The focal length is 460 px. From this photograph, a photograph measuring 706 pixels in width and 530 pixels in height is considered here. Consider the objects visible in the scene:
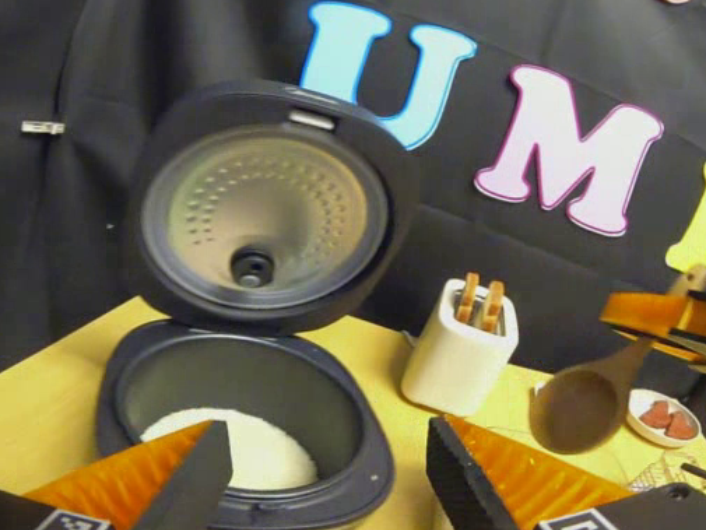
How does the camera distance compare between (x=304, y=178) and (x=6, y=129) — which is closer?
(x=304, y=178)

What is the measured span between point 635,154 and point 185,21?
3.234ft

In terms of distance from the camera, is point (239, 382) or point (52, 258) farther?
point (52, 258)

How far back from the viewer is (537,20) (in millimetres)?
709

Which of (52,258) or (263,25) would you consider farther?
(52,258)

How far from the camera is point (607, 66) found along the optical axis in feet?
2.365

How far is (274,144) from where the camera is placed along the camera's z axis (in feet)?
1.013

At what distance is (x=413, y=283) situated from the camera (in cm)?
90.7

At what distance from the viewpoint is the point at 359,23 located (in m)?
0.749

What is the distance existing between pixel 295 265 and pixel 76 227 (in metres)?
0.723

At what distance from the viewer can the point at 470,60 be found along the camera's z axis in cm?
75.6

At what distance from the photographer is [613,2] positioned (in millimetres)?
666

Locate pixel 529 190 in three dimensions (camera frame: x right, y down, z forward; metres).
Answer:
(0.351, -0.159, 0.827)

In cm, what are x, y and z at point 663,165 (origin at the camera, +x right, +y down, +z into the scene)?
(67.5, -21.9, 77.3)

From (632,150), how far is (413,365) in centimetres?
66.4

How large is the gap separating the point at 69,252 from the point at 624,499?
105.8 cm

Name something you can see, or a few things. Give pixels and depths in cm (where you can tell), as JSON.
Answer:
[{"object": "rice cooker", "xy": [245, 502], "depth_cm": 24.8}, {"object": "white chopstick holder", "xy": [460, 360], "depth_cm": 60.3}, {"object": "wooden spoon", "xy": [590, 402]}]

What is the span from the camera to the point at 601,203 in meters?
0.816
